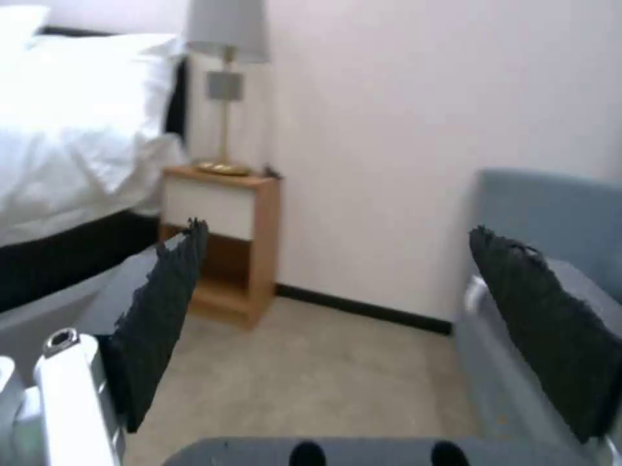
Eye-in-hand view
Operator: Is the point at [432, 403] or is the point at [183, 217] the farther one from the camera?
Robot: the point at [183, 217]
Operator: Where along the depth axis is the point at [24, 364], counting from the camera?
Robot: 77.8 cm
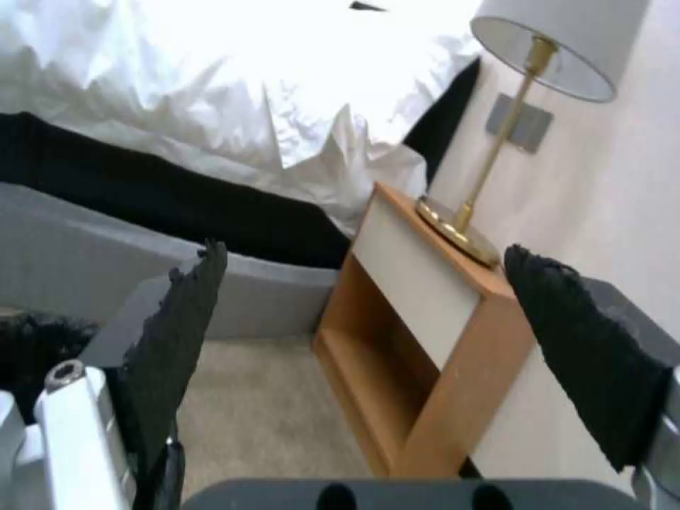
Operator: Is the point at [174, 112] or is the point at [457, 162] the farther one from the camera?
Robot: the point at [457, 162]
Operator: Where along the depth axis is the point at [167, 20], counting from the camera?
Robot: 59.6 cm
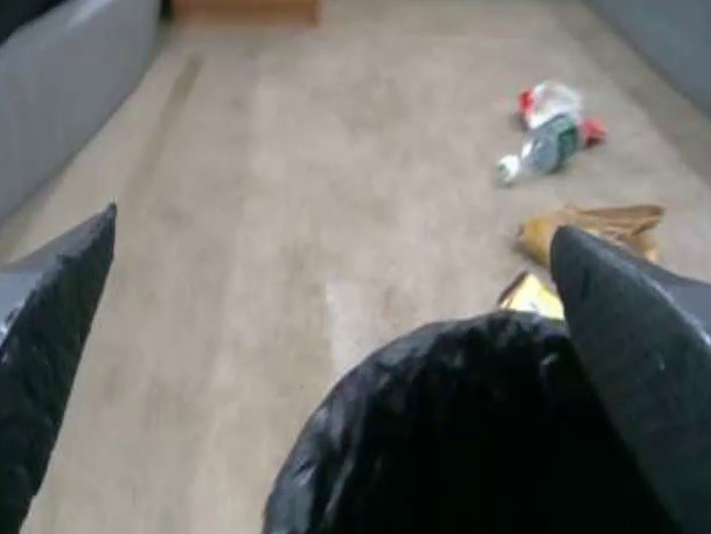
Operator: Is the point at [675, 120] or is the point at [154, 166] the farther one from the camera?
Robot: the point at [675, 120]
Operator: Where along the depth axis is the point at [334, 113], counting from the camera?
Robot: 115.5 cm
